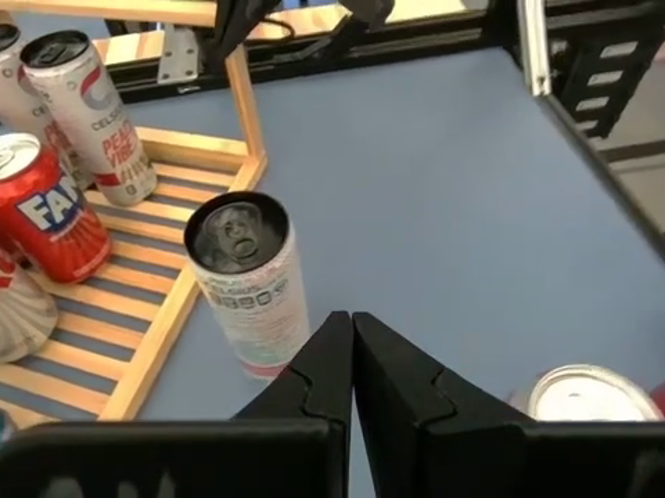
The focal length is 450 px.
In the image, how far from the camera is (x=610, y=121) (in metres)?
0.744

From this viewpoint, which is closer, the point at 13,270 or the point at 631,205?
the point at 13,270

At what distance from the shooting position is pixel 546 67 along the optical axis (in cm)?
54.1

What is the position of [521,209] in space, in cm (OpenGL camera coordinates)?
(17.5, 3.7, -42.6)

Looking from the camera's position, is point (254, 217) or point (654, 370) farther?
point (654, 370)

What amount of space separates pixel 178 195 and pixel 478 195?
0.293 meters

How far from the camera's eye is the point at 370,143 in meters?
0.486

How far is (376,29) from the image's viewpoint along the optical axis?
0.595 meters

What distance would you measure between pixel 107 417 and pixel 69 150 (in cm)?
25.3

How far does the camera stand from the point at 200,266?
21.3cm

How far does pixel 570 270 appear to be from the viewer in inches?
15.15

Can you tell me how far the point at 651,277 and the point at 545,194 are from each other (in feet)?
0.368

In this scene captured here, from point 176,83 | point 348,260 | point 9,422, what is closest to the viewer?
point 9,422

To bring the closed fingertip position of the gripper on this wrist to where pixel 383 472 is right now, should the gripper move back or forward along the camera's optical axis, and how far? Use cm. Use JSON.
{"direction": "back", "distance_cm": 3.3}

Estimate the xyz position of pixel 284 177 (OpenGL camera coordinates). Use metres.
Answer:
(-0.049, 0.073, -0.456)

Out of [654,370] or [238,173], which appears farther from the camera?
[238,173]

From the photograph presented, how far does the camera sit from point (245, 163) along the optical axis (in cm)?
44.4

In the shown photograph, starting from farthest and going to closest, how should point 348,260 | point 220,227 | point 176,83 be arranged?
1. point 176,83
2. point 348,260
3. point 220,227

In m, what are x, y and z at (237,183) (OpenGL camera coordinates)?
(-0.092, 0.063, -0.429)

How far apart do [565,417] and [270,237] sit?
154 mm

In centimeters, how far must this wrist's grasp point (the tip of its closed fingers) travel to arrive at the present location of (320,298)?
26.3

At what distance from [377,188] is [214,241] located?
0.253 meters

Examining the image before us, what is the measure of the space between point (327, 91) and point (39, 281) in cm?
37.2

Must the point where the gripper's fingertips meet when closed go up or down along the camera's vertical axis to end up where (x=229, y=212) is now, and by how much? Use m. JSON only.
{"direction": "up", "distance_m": 0.039}

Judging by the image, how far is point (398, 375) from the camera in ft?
0.234

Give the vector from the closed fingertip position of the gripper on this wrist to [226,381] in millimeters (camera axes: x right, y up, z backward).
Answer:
(-83, -79, -220)

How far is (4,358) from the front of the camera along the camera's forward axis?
31.9 cm
